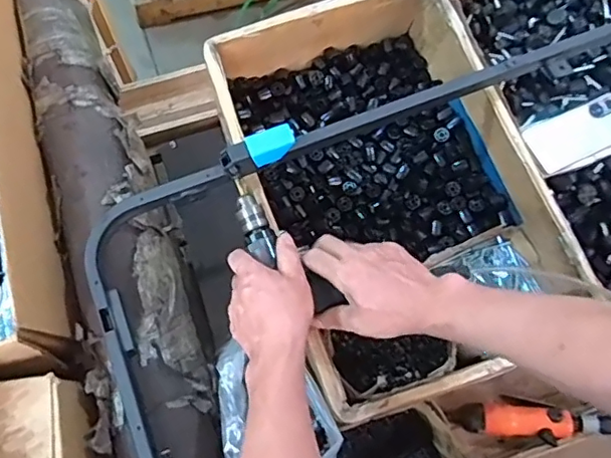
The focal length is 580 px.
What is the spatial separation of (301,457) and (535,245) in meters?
0.458

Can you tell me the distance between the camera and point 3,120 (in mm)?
658

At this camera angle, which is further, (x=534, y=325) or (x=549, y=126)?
(x=549, y=126)

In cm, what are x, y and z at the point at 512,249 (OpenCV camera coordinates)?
(28.4, 2.8, 82.1)

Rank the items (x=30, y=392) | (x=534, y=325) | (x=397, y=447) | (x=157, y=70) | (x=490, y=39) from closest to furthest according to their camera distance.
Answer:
(x=534, y=325) → (x=30, y=392) → (x=397, y=447) → (x=490, y=39) → (x=157, y=70)

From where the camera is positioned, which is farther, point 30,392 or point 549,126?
point 549,126

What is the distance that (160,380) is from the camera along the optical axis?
0.634 m

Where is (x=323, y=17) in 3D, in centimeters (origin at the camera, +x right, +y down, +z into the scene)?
(2.3, -29.4, 80.0)

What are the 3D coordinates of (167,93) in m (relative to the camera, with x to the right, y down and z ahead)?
(-0.237, -0.231, 0.970)

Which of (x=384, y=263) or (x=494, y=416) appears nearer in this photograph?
(x=384, y=263)

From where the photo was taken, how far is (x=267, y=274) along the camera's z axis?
594mm

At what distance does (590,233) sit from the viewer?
33.26 inches

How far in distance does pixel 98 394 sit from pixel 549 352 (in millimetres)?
449

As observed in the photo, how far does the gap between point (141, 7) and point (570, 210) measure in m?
1.340

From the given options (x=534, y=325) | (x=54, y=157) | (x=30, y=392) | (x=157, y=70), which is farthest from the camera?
(x=157, y=70)

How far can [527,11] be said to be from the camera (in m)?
0.937

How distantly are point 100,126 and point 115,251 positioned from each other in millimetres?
177

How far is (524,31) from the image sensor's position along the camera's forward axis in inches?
35.96

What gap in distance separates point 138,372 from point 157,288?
0.313ft

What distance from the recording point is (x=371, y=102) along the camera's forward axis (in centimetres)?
86.5

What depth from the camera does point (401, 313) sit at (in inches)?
22.66

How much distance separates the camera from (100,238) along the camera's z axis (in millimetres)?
637

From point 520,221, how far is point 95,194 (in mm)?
555
